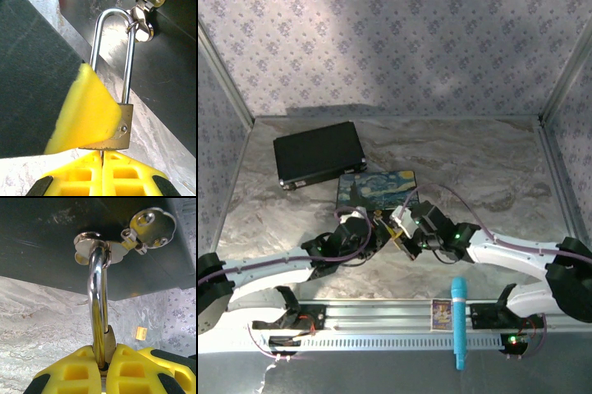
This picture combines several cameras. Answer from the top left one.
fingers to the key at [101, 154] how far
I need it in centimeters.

0.9 centimeters

